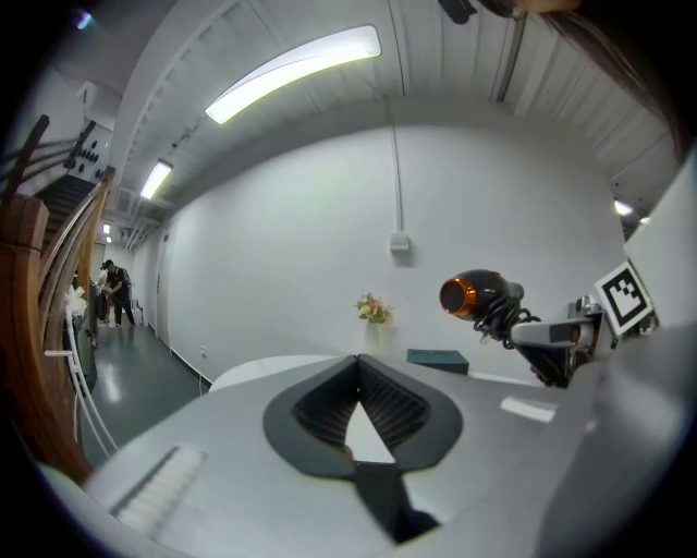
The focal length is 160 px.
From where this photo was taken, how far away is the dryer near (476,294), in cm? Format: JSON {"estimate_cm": 20.4}
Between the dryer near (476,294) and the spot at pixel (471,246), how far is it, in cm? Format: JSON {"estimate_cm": 61.0}
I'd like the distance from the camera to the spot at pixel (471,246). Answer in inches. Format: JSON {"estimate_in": 25.7}
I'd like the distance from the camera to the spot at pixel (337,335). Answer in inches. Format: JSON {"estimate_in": 32.1}
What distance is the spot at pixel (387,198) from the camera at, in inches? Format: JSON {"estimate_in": 31.5}
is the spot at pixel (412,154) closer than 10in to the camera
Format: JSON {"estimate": false}
